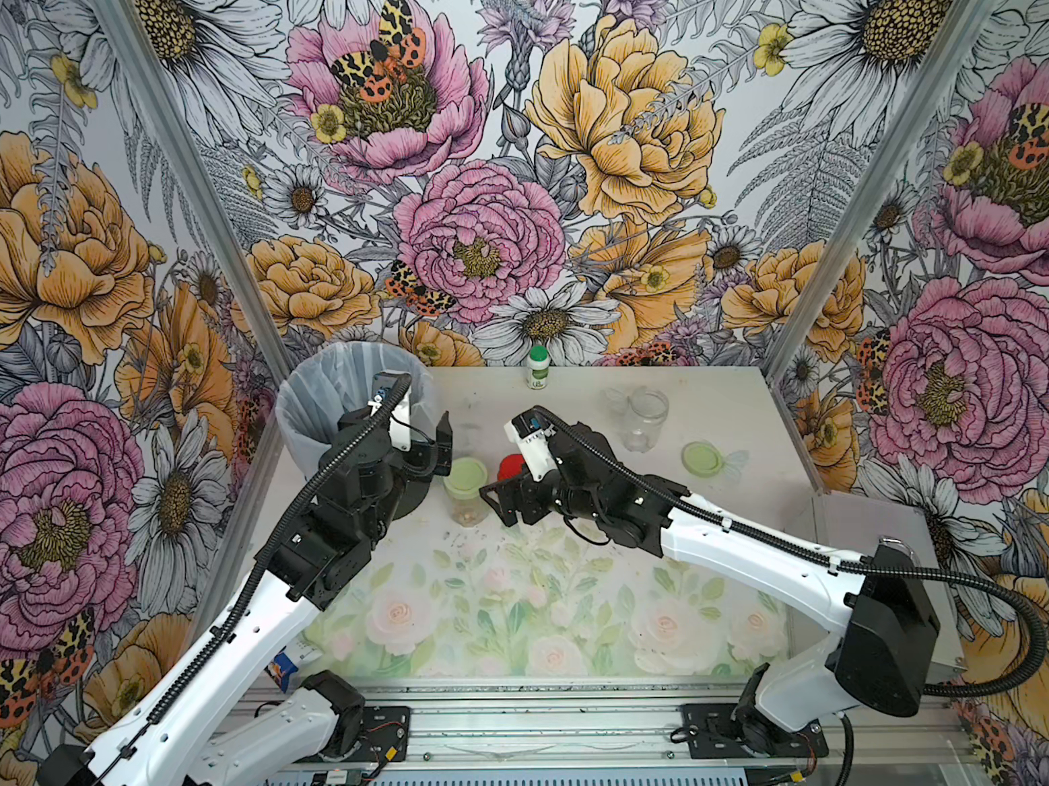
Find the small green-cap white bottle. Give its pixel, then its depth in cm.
(537, 375), 116.7 cm
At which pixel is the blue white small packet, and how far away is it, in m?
(280, 667), 0.786 m
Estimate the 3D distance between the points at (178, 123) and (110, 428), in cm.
50.4
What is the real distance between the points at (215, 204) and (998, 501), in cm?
133.3
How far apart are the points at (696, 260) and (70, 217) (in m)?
1.02
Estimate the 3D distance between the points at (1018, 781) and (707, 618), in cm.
41.4
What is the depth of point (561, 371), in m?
1.26
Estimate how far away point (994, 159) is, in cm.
70.9
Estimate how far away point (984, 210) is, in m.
0.73
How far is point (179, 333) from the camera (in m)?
0.88
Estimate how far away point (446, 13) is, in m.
0.75
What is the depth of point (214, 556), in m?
0.98
